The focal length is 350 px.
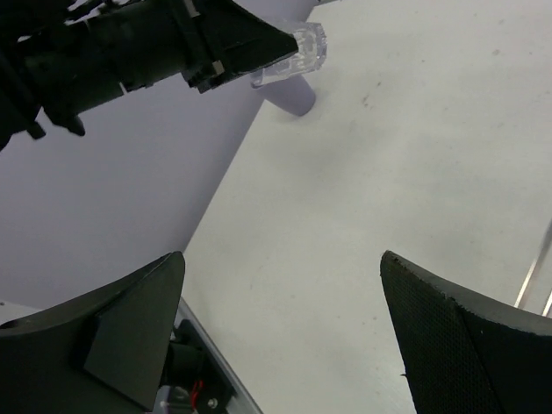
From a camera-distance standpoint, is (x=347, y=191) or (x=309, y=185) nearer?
(x=347, y=191)

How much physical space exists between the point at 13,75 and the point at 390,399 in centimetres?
41.6

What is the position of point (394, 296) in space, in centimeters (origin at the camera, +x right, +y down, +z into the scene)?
(4.4, 3.3, 12.8)

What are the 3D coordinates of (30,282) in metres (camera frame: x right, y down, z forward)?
(-0.473, 0.146, 0.665)

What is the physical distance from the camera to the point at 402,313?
12.0cm

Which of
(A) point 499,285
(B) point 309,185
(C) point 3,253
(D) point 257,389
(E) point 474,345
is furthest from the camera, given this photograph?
(C) point 3,253

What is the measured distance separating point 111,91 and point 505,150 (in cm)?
37.8

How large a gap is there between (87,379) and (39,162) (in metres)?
0.676

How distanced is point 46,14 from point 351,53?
1.649 ft

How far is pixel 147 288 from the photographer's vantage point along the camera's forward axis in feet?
0.364

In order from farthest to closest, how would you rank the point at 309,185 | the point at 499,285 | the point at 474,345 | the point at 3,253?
the point at 3,253 > the point at 309,185 > the point at 499,285 > the point at 474,345

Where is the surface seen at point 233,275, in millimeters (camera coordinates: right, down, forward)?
(-74, 121, 609)

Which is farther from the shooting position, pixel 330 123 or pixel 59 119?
pixel 330 123

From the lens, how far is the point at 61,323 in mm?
72

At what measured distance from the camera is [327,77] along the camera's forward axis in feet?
2.088

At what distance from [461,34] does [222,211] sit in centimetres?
50.7

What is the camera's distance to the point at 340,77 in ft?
1.992

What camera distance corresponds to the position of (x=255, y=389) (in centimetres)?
47.5

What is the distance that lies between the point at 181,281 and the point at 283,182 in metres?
0.472

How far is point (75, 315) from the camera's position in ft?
0.261

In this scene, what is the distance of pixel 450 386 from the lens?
0.085 m

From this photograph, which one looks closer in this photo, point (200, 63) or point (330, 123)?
point (200, 63)

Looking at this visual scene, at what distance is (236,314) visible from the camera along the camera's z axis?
56.5cm
